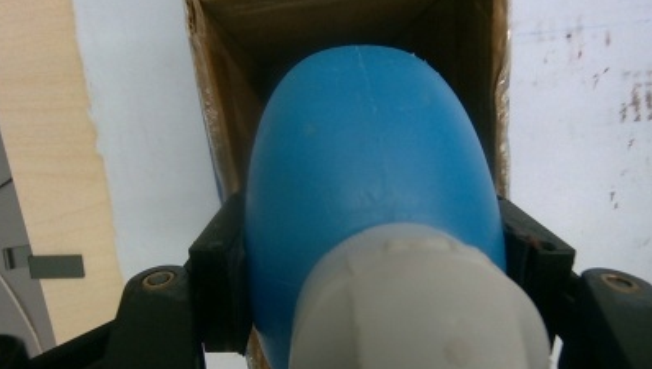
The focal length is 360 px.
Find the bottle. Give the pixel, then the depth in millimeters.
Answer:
(367, 163), 73 millimeters

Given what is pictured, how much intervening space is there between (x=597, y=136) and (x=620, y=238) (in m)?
0.10

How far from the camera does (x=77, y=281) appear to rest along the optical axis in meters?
0.32

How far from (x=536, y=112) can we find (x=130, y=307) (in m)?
0.32

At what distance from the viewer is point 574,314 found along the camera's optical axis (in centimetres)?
7.0

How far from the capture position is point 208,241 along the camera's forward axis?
0.246 feet

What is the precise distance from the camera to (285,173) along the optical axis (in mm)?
76

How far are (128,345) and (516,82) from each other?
0.31m

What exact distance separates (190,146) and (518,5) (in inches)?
11.16

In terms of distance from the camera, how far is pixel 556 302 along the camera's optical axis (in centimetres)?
7.6

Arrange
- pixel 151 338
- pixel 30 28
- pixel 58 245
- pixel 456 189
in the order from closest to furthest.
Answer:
pixel 151 338
pixel 456 189
pixel 30 28
pixel 58 245

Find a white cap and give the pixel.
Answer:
[420,314]

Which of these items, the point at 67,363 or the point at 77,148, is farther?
the point at 77,148

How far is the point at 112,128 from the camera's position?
0.29 m

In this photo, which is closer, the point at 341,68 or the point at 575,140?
the point at 341,68

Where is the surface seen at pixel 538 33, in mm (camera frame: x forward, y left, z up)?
(279, -169, 120)

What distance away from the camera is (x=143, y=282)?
6.8cm

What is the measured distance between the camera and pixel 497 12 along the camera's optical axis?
0.11m

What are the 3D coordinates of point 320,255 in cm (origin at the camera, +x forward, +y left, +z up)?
(6.9, 0.1, -1.4)
